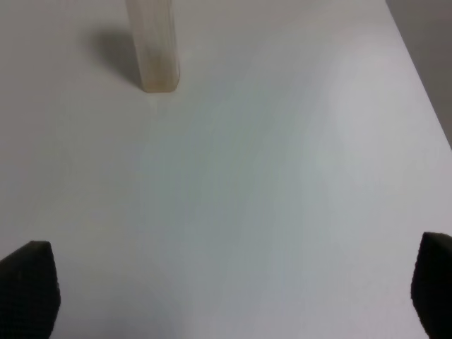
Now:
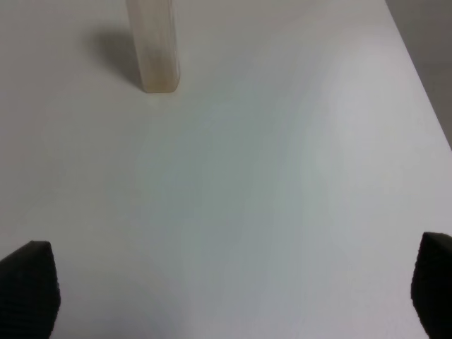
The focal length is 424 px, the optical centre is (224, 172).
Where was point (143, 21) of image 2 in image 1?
[143, 21]
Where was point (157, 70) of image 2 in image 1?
[157, 69]
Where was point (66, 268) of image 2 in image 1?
on the gripper
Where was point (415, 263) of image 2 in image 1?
on the gripper
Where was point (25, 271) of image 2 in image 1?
on the gripper
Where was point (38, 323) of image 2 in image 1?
on the gripper
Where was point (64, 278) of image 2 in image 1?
on the gripper
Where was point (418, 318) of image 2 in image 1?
on the gripper
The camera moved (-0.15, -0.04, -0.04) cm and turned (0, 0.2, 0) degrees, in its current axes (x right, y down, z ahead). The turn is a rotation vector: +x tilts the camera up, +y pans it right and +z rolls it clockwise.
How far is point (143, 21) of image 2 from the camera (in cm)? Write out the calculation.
Match in image 1: (143, 21)
Lens distortion: small
With the camera's turn undone = (143, 21) rotated by (0, -0.2, 0) degrees = (141, 21)
Disparity in x = 141 - 143 = -2 px, too small to triangulate
Estimated depth ≈ 41.8 cm
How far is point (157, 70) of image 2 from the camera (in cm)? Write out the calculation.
Match in image 1: (157, 69)
Lens distortion: small
With the camera's turn undone = (157, 69) rotated by (0, -0.2, 0) degrees = (155, 69)
Disparity in x = 155 - 157 = -2 px, too small to triangulate
Estimated depth ≈ 45.9 cm
